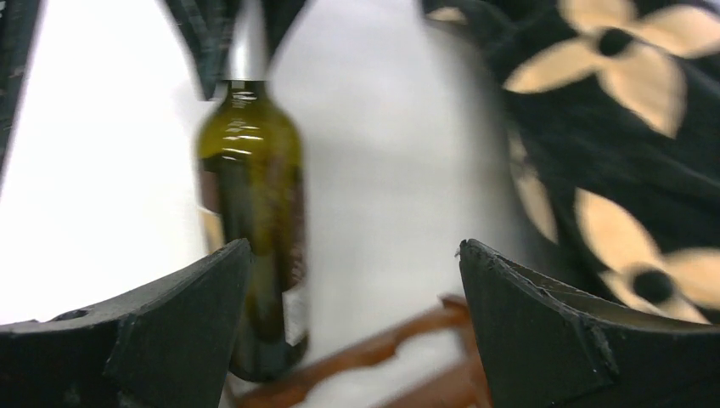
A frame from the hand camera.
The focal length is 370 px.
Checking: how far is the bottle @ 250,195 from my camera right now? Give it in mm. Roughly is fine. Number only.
231
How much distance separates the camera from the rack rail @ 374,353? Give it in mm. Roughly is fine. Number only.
348
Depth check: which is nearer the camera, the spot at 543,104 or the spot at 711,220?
spot at 711,220
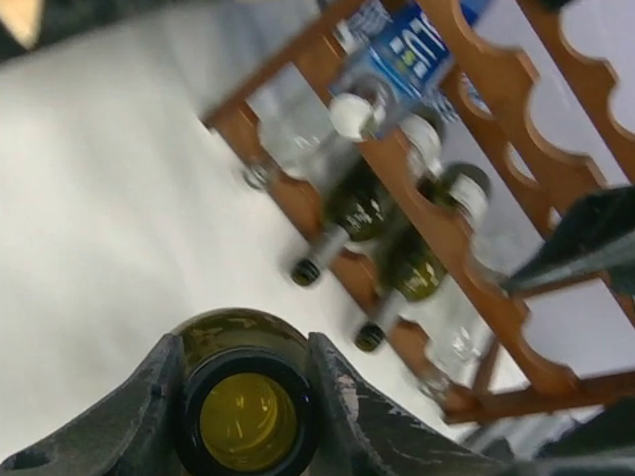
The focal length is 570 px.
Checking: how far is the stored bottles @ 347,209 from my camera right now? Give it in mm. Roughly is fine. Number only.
573
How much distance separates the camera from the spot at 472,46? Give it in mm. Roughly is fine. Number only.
422
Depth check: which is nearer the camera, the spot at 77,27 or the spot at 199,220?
spot at 77,27
